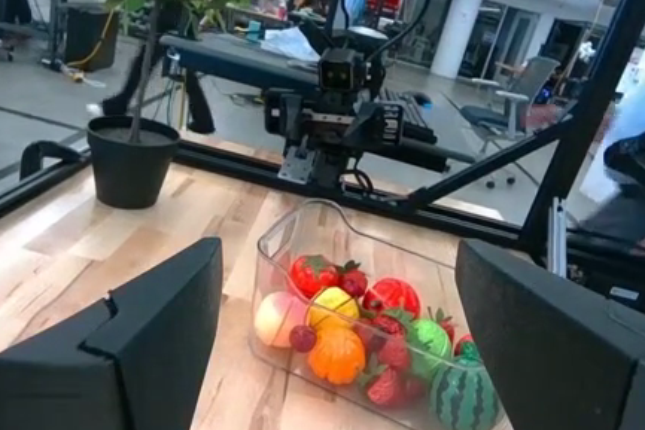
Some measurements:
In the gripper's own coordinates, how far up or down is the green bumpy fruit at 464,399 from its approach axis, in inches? Go 9.3 inches down.
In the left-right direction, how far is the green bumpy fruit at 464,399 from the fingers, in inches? Close to 4.7 inches right.
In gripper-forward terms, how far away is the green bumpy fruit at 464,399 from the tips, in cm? 19.4 centimetres from the fingertips.
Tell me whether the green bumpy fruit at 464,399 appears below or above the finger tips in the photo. In the photo, the green bumpy fruit at 464,399 is below the finger tips.
